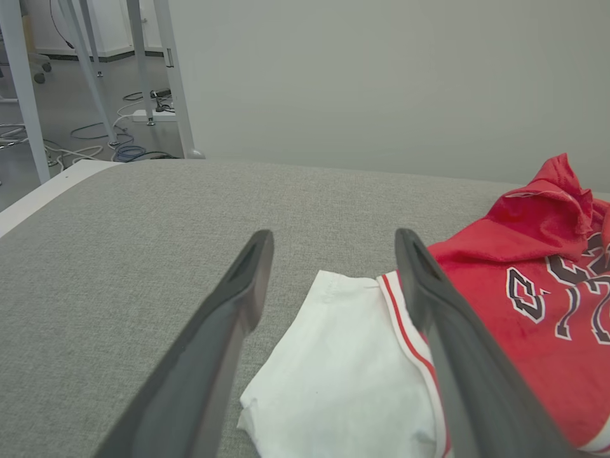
Q: Seen from the camera, which is farther off, the spot at (387, 315) or the spot at (413, 128)?
A: The spot at (413, 128).
Q: What's the length of the vector from the spot at (138, 334) to the spot at (413, 128) in cm? No need to be exact. Spell it out.
A: Fifty-eight centimetres.
Q: How much distance separates the camera from the spot at (271, 35) in cm? No need to be exact. Spell it out.
A: Fifty-five centimetres.
Q: quick check: the spot at (246, 189) or the spot at (170, 334) closer to cam?
A: The spot at (170, 334).
Q: How much farther off is the spot at (32, 41) than the spot at (138, 334) in cm? No need to be exact. Spell it out.
A: Two hundred twenty-eight centimetres.
